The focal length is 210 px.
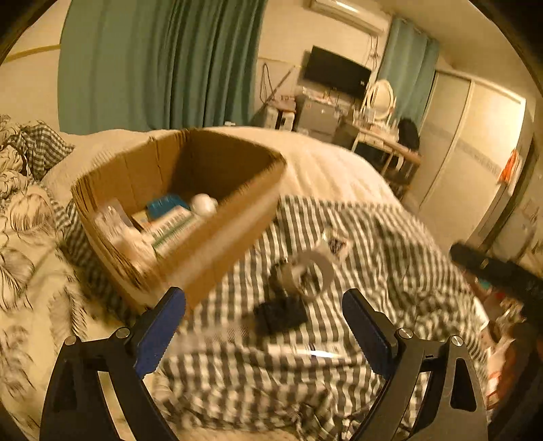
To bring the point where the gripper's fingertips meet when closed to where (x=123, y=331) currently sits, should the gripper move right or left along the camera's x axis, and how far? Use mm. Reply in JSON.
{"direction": "left", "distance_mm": 57}

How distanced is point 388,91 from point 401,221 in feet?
7.861

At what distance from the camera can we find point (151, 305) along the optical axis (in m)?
0.156

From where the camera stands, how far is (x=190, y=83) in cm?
173.0

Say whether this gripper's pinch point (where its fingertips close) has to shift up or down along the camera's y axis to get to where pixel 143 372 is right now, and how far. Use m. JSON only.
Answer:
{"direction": "down", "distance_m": 0.017}

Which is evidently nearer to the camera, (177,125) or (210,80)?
(210,80)

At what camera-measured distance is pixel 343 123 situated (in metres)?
2.020

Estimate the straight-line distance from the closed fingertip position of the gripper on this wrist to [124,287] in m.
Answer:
0.138

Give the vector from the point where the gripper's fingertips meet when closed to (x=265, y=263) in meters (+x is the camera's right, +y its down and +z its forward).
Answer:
(0.004, 0.017, 0.220)

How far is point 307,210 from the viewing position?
41.5cm

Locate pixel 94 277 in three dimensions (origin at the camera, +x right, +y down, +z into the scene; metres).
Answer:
(-0.267, 0.072, 0.243)

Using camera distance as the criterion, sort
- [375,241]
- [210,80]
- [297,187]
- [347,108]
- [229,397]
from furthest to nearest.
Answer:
[347,108] → [210,80] → [297,187] → [375,241] → [229,397]

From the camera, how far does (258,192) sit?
0.835 feet

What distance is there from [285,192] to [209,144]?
0.195 m

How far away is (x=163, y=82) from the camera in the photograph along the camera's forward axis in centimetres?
157.4

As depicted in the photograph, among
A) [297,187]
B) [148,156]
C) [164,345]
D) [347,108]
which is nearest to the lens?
[164,345]

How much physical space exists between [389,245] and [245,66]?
222.4 cm

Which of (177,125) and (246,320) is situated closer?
(246,320)

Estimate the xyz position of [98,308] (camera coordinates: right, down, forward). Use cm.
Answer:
(-19.2, 8.8, 17.3)

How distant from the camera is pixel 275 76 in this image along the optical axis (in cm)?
174.9

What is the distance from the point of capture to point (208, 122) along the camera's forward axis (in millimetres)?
2076

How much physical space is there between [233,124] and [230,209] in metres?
1.753

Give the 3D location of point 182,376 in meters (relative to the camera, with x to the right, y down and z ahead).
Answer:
(-0.096, 0.170, 0.190)

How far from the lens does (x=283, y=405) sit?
6.62 inches

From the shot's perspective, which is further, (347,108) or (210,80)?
(347,108)

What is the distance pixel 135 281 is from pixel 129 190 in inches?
9.74

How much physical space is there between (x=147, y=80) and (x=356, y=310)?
2.146 metres
